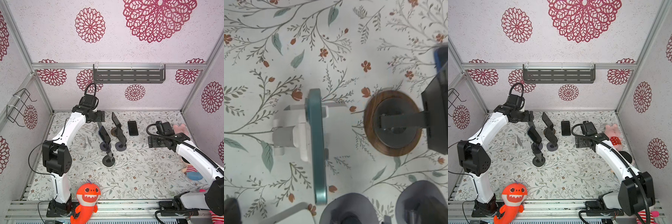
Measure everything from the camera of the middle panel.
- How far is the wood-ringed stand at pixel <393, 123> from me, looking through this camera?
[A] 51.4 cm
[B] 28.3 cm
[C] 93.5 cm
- B
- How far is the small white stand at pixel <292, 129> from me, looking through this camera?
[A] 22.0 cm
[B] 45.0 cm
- A
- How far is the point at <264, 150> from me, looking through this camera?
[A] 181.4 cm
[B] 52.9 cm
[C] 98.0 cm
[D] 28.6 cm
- D
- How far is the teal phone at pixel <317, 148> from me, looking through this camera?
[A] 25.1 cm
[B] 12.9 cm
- B
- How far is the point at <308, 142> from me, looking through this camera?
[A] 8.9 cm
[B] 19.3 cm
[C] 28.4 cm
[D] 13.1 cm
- B
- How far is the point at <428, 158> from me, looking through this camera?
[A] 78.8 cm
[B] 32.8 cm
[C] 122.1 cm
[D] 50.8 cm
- B
